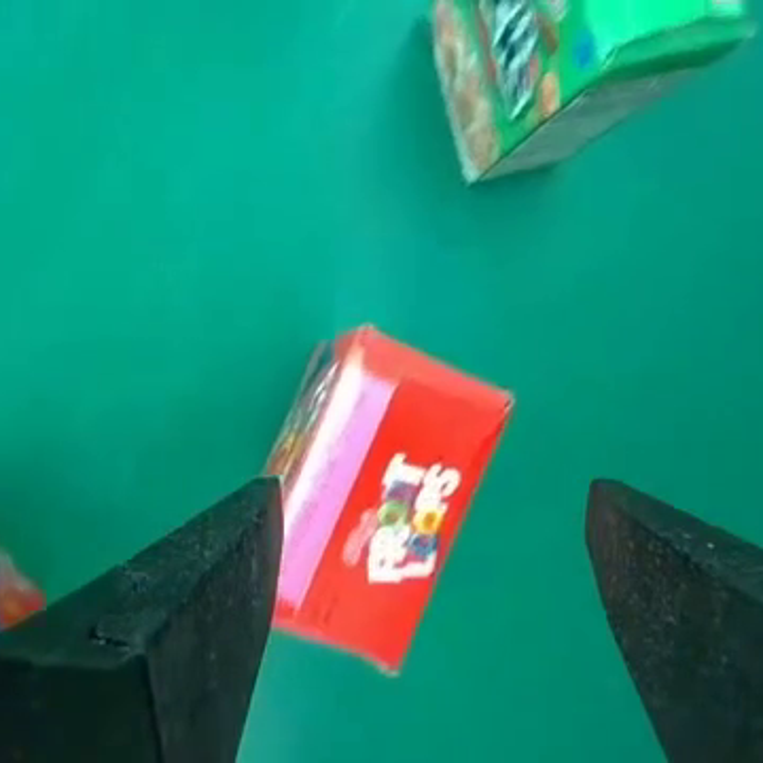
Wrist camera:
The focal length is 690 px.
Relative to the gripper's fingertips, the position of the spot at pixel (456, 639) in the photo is lower.
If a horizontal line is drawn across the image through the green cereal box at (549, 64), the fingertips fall below it.
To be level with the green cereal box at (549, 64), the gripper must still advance 11 centimeters.
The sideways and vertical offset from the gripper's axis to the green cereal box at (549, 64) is 4 centimeters right and 7 centimeters up.
